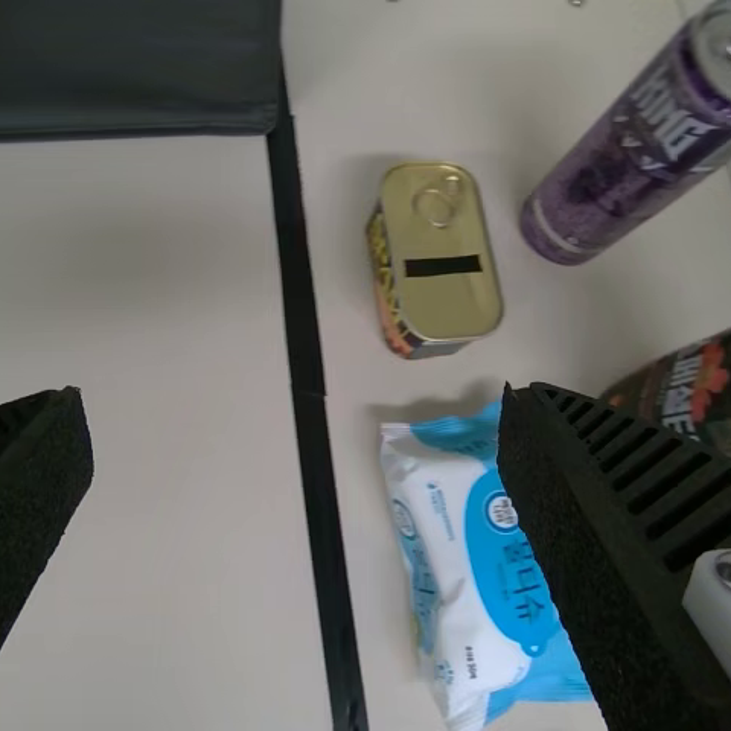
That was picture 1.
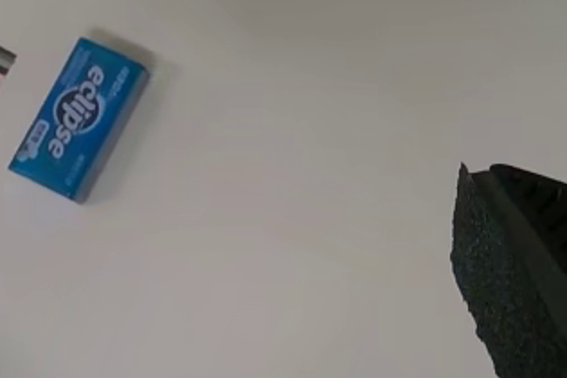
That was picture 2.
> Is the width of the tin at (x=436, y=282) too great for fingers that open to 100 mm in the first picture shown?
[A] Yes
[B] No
B
